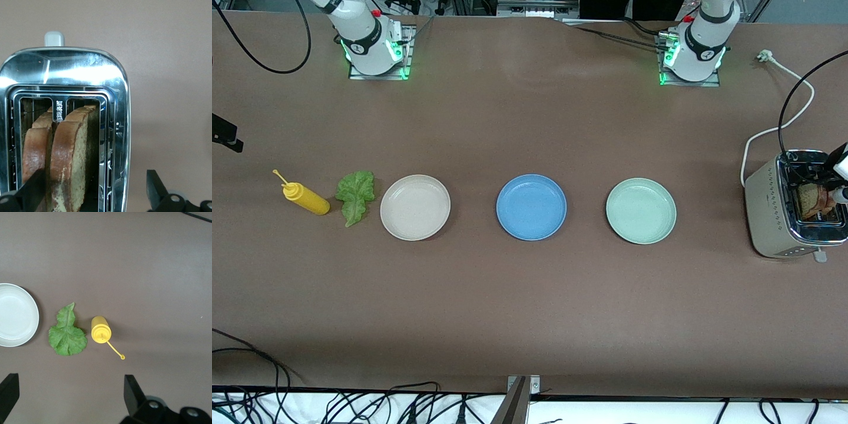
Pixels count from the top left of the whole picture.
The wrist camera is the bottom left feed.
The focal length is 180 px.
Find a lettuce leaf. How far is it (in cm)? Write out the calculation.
Position in the image: (68, 333)
Edges: (58, 312), (72, 354)
Size in the image = √((72 − 58)² + (354 − 312)²) = 44 px
Real size ≈ 14.3 cm
Distance = focal length × real size ÷ size in the image = 180 × 14.3 ÷ 44 = 58.5 cm
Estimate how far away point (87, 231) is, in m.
0.53
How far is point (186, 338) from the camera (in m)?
0.56
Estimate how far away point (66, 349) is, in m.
0.57
